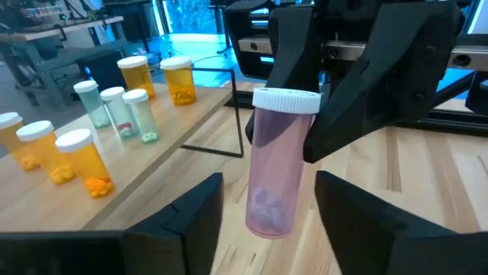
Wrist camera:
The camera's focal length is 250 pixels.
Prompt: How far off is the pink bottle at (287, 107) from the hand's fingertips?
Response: I estimate 0.039 metres.

